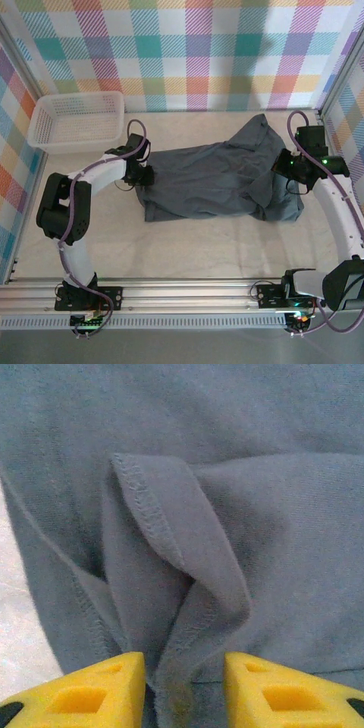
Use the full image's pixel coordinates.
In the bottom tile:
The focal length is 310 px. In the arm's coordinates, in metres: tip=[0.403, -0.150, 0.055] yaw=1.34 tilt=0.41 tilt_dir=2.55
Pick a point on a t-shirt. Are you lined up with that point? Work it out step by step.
T-shirt: pixel (170, 557)
Going straight down, the gripper lands at: (178, 652)
Gap right in the picture ≈ -0.003 m
Gap up in the picture ≈ 0.032 m
Picture right, in the arm's axes = (cos(yaw), sin(yaw)) = (cos(1.34), sin(1.34)) = (0.229, 0.973)
Picture up, in the arm's axes = (-sin(yaw), cos(yaw)) = (-0.973, 0.229)
Move = gap right × picture right + gap up × picture up = -0.003 × (0.229, 0.973) + 0.032 × (-0.973, 0.229) = (-0.032, 0.004) m
Goal = tip + move = (0.403, -0.150) + (-0.032, 0.004) = (0.371, -0.146) m
Length of the move = √((-0.032)² + 0.004²) = 0.032 m
Lined up (within 0.02 m)? 0.032 ≥ 0.02, so no
